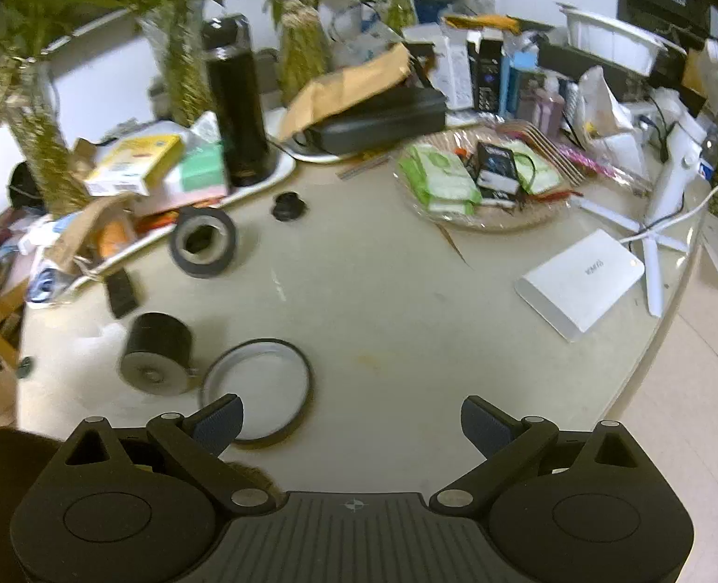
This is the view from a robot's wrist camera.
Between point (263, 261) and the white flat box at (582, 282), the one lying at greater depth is point (263, 261).
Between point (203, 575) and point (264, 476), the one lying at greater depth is point (264, 476).
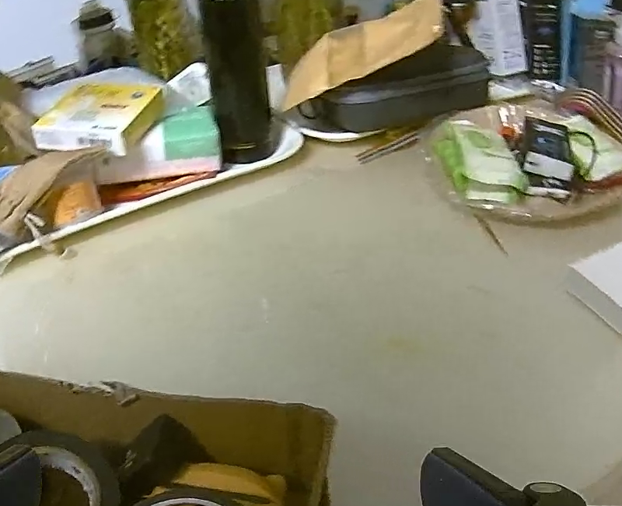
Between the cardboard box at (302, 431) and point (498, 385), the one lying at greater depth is point (498, 385).
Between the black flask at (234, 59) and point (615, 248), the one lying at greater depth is the black flask at (234, 59).
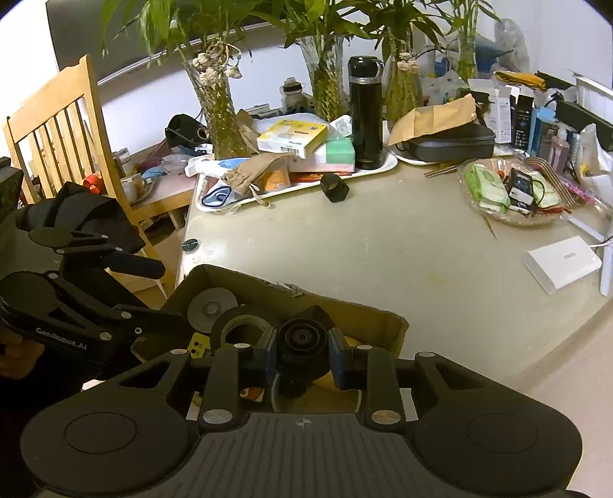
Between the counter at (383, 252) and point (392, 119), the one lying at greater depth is point (392, 119).
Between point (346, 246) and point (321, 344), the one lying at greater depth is point (346, 246).
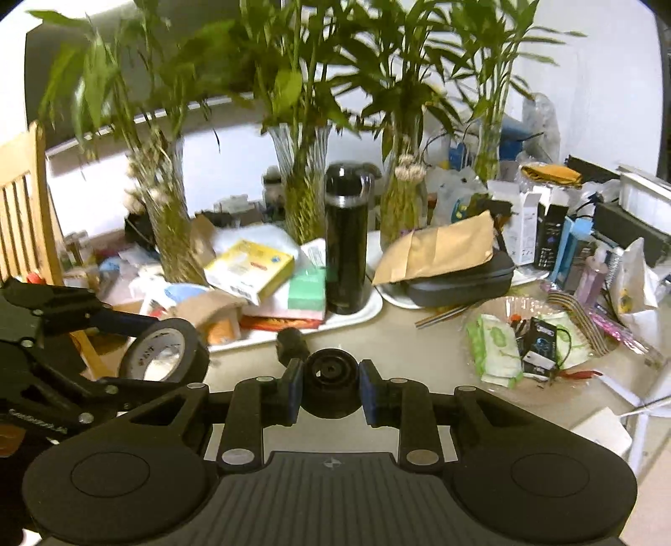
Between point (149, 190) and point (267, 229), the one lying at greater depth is point (267, 229).
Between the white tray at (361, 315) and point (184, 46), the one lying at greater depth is the white tray at (361, 315).
